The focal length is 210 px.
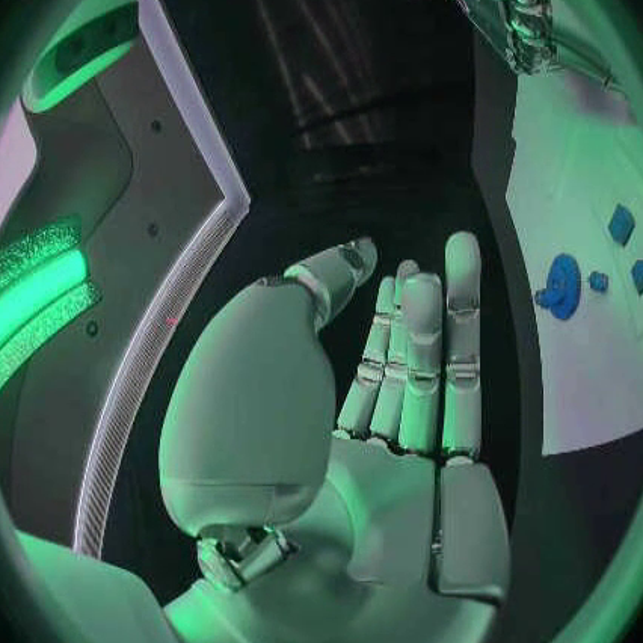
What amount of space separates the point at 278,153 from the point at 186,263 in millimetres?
914

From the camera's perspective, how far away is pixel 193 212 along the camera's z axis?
115.9cm

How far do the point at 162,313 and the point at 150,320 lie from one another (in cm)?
8.7

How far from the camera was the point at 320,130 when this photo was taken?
45.43 inches

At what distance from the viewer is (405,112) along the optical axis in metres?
0.86

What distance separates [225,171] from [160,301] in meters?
0.82

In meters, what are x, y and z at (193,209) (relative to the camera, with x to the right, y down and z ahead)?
(-0.862, -0.602, 1.155)

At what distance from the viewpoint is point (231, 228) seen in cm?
139.0

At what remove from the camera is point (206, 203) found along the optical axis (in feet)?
3.98

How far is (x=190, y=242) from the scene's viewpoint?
120.6cm

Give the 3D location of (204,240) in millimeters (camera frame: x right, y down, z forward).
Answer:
(-811, -444, 1252)

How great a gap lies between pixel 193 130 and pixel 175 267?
72.5 centimetres

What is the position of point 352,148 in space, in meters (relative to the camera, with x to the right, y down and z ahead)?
(0.197, -0.901, 1.151)

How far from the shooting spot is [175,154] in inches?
36.27

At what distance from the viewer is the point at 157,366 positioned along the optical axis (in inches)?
40.91

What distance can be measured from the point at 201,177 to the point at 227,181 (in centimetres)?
19.5

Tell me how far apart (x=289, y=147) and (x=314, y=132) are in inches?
8.68

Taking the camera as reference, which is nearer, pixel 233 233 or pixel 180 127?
pixel 180 127

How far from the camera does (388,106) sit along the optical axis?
880mm

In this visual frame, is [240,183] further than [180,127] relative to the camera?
Yes
